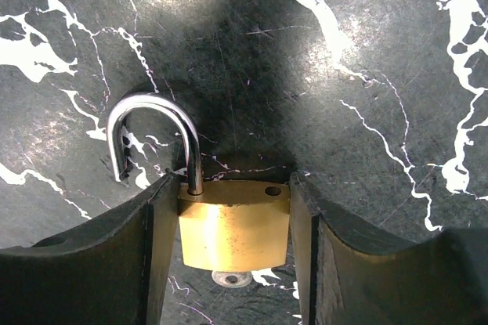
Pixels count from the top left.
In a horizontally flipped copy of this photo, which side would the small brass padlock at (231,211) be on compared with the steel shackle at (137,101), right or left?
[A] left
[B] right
[A]
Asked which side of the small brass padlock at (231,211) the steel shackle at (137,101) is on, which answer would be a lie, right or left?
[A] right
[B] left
[A]
